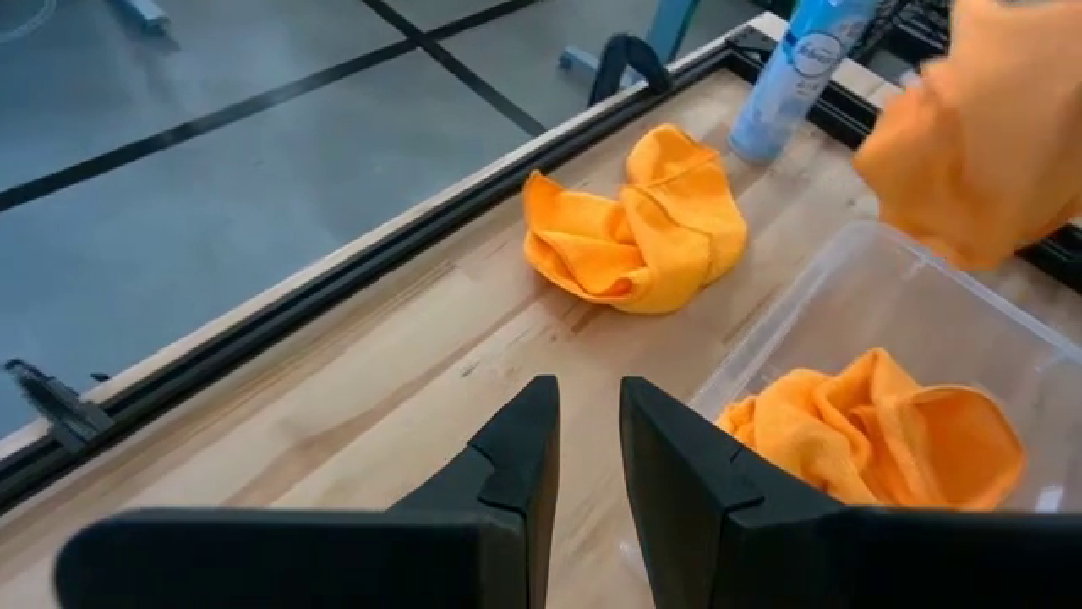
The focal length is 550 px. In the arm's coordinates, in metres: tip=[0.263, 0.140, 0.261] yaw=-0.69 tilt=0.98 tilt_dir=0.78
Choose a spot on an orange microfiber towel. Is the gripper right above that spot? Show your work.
Orange microfiber towel: at (633, 251)
Where the gripper would land: (501, 604)
Gap right in the picture ≈ 0.092 m
Gap up in the picture ≈ 0.250 m
Picture right, in the arm's axes = (cos(yaw), sin(yaw)) = (cos(-0.69), sin(-0.69)) = (0.771, -0.637)
Picture up, in the arm's axes = (-sin(yaw), cos(yaw)) = (0.637, 0.771)
Move = gap right × picture right + gap up × picture up = 0.092 × (0.771, -0.637) + 0.250 × (0.637, 0.771) = (0.230, 0.134) m
Goal = tip + move = (0.263, 0.140) + (0.230, 0.134) = (0.493, 0.274) m
Length of the move = √(0.230² + 0.134²) = 0.266 m
Lined up (within 0.02 m)? 0.266 ≥ 0.02, so no
